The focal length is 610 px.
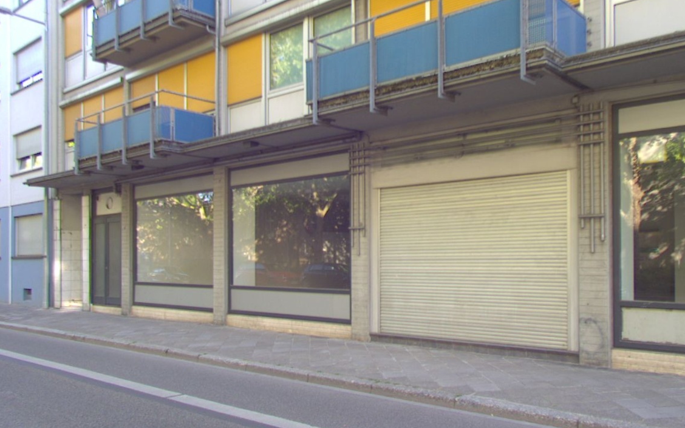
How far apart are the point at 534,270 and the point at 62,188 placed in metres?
14.7

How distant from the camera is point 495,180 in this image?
9072mm

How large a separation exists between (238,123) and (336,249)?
9.38 m

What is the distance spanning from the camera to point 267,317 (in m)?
12.2

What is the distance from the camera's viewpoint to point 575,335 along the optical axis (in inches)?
317

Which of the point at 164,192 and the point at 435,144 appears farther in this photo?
the point at 164,192

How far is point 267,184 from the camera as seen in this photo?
12.3 meters

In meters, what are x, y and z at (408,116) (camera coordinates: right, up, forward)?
(1.02, 1.46, 9.48)

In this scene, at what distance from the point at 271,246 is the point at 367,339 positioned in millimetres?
9527

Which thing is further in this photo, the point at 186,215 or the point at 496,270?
the point at 186,215

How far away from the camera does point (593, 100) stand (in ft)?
26.3

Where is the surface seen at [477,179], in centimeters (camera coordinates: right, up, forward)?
(205, 51, 925)

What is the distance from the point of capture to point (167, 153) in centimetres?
1250

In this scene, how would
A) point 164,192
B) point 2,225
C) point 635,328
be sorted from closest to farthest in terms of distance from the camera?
1. point 635,328
2. point 164,192
3. point 2,225

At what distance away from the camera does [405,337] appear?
9.87 metres

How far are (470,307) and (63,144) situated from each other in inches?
574

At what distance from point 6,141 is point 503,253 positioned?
1920 centimetres

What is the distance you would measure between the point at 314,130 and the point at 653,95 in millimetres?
5138

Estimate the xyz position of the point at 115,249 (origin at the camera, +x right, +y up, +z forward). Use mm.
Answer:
(-6123, -945, 16310)

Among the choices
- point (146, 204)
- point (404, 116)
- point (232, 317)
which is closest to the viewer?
point (404, 116)

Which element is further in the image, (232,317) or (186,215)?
(186,215)

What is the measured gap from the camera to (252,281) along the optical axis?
13489 mm

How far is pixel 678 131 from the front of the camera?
24.6ft
